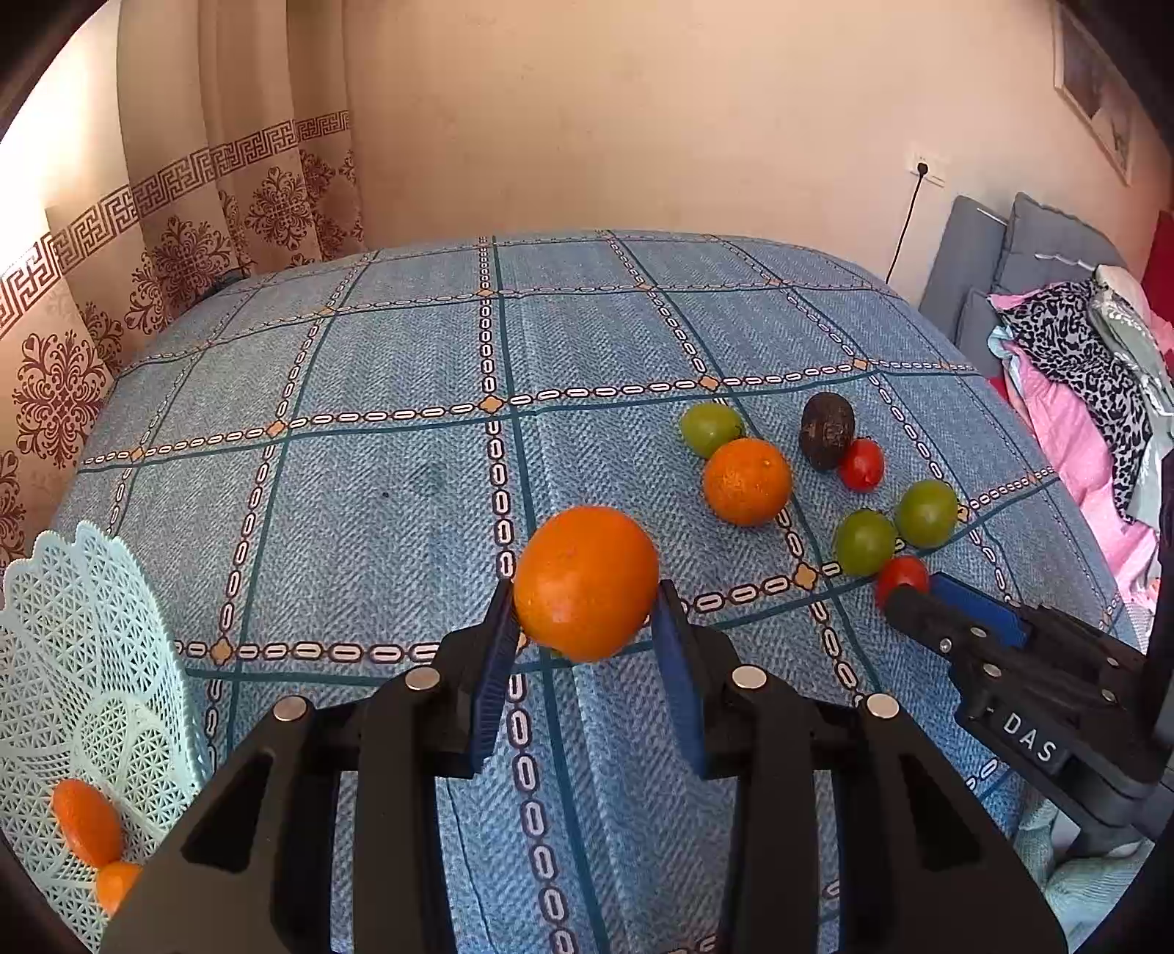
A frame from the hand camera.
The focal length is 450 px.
the orange fruit at pixel (x=585, y=581) width across ... 1.3 inches
the green fruit at pixel (x=866, y=538) distance from the orange fruit at pixel (x=585, y=581) ... 5.4 inches
